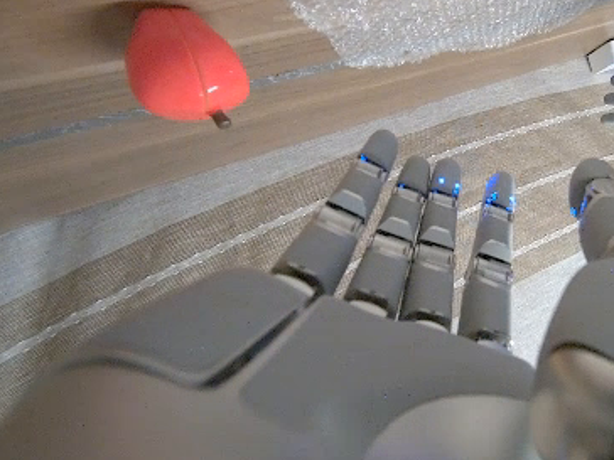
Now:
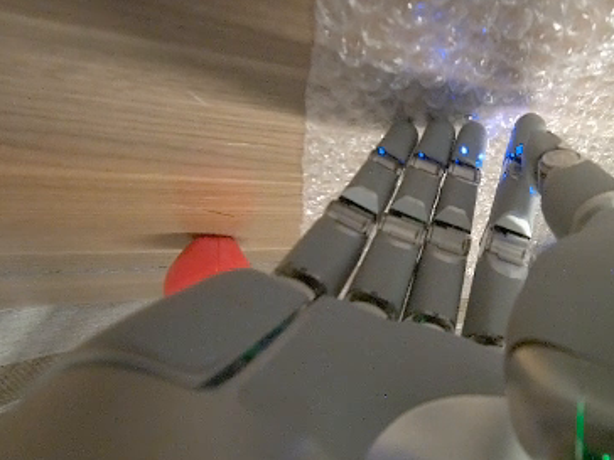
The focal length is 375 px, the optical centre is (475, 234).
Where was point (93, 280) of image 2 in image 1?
[65, 155]
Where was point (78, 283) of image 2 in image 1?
[52, 166]
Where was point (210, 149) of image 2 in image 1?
out of view
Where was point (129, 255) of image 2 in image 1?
[74, 83]
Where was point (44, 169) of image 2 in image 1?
out of view
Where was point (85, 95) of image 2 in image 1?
out of view
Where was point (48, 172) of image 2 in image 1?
out of view
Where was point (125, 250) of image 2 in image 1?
[62, 69]
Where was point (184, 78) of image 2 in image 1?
out of view
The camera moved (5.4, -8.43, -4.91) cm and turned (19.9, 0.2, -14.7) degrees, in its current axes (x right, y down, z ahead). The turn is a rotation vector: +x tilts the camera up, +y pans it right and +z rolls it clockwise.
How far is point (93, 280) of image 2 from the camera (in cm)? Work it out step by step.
Same point in image 1: (65, 155)
Lens distortion: small, but non-square pixels can throw off triangulation
Estimated depth ≈ 40.6 cm
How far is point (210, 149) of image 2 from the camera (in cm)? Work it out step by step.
Same point in image 1: out of view, so can't triangulate
Estimated depth ≈ 17.1 cm
